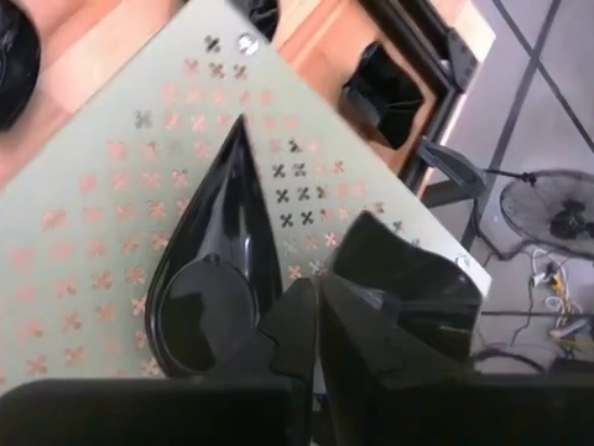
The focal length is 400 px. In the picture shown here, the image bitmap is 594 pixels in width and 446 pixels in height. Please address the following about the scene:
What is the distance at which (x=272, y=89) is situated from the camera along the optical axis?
0.184 m

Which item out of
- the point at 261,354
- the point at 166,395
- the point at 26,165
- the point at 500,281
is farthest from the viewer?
the point at 500,281

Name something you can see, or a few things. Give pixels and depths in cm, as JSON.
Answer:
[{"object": "square plate", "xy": [407, 268], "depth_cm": 17.4}, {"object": "teardrop plate", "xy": [212, 253], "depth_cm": 13.8}]

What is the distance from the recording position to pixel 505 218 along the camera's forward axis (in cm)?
183.4

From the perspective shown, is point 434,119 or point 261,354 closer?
point 261,354

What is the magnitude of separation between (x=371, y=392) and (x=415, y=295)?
118 mm

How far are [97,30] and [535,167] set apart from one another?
7.846 feet

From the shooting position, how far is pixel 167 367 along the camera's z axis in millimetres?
137

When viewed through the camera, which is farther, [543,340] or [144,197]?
[543,340]

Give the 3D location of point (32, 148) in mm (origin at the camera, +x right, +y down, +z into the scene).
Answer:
(-174, -49, 257)

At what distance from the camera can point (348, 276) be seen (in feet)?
0.533

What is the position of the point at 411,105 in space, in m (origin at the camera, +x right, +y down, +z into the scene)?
(0.119, -0.122, 0.426)

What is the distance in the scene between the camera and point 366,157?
212mm

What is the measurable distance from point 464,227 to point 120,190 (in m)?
1.881

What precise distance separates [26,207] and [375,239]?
0.127 metres

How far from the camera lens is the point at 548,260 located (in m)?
2.190

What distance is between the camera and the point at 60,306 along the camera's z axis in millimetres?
128

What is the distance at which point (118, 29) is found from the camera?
0.296m
